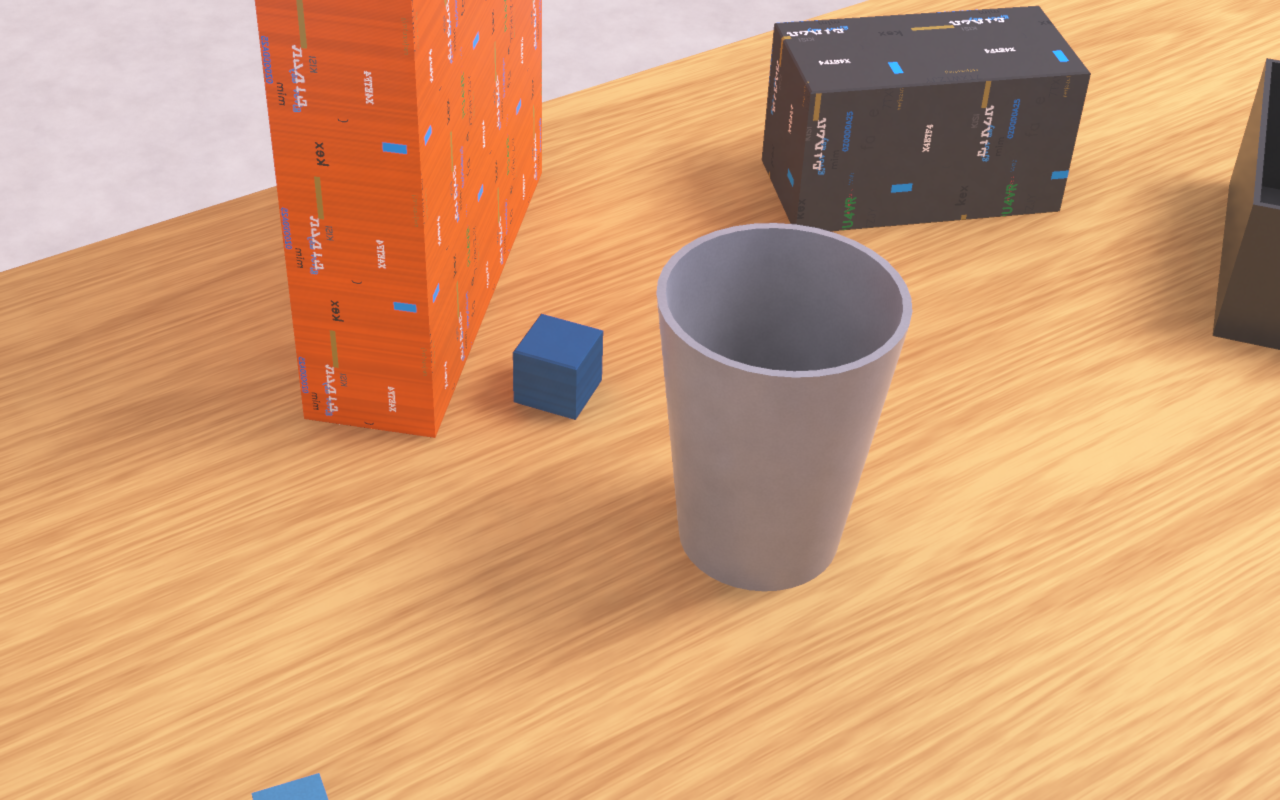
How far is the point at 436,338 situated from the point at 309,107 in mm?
106

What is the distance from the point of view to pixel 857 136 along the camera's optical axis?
766 mm

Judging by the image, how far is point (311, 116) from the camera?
595mm

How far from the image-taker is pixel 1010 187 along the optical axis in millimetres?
800

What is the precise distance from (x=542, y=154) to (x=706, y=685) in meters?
0.33

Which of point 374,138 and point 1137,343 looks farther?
point 1137,343

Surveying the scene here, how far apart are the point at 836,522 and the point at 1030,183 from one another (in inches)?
10.18

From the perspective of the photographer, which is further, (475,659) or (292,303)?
(292,303)

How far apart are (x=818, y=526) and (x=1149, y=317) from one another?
9.11 inches

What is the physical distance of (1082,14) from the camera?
0.96m

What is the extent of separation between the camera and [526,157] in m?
0.78

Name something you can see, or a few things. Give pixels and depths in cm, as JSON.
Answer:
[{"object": "cup", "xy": [767, 426], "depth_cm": 56.3}]

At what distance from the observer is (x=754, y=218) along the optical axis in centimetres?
80.3

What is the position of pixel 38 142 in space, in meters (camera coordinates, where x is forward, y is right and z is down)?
(2.486, -0.848, -0.363)

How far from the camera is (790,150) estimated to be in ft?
2.58

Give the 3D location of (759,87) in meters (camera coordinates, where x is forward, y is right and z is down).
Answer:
(0.893, 0.060, -0.158)

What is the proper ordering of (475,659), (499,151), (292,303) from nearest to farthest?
1. (475,659)
2. (292,303)
3. (499,151)

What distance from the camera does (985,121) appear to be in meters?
0.77
